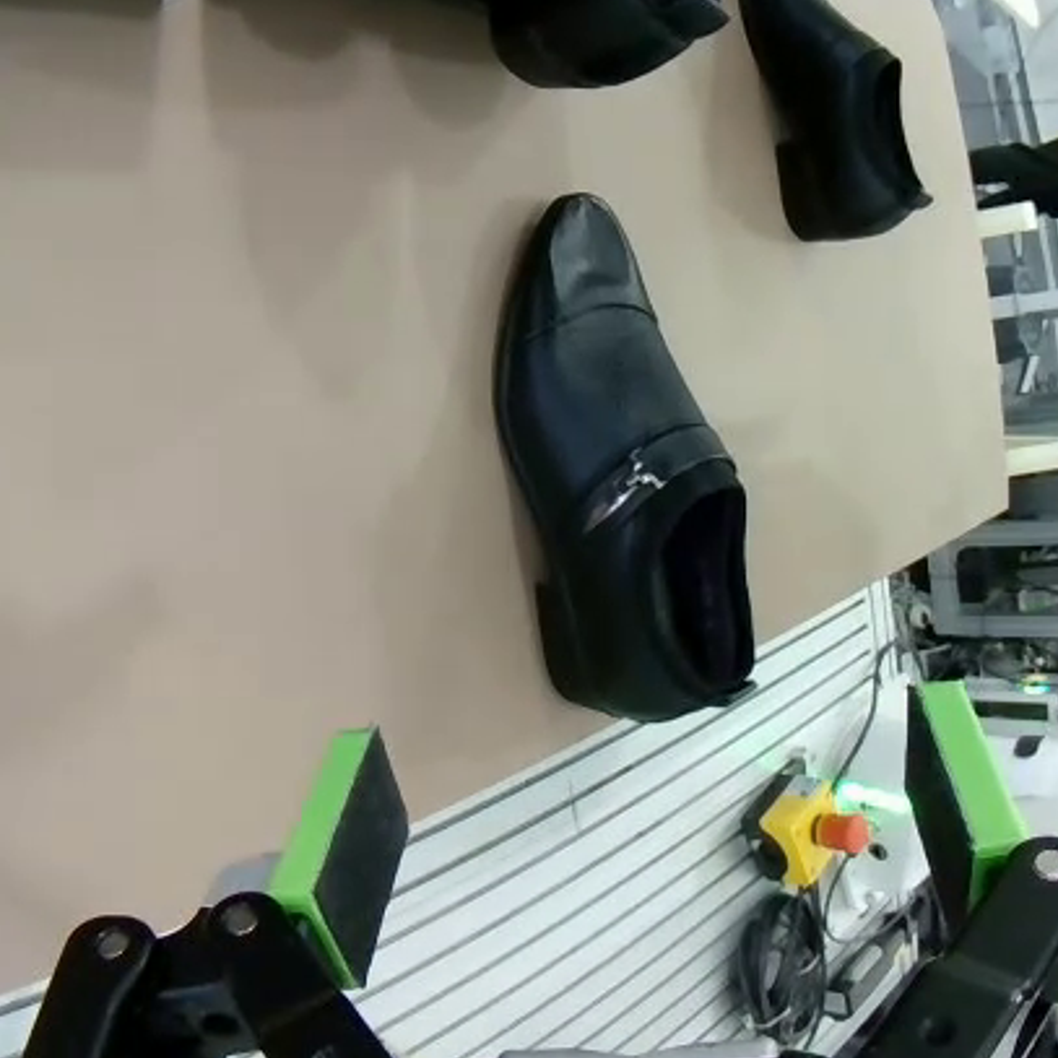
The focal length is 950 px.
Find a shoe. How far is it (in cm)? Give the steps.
Pixel: (625, 474)
Opposite edges: (567, 196), (673, 715)
Span in pixels = sqrt((673 - 567)^2 + (715 - 196)^2) = 530 px
Physical span ≈ 26.8 cm
Depth = focal length * physical span / span in pixels = 950 * 26.8 / 530 = 48.0 cm
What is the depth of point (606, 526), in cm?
43.5
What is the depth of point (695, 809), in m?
0.79
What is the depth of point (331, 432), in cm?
39.8
